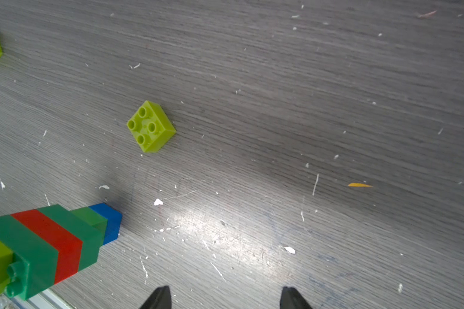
### To slide the lime-green lego brick @ <150, 126> away from the centre of the photo, which side of it should I push, right or left?
Right.

### If a robot told to pick up whichever of the matte grey wood grain or the lime-green lego brick @ <150, 126> is on the left grabbed the wrong one, which did it grab?
The matte grey wood grain.

### If the matte grey wood grain were removed, would the number of items to the right of the gripper, from the camera's view, go down?
Yes.

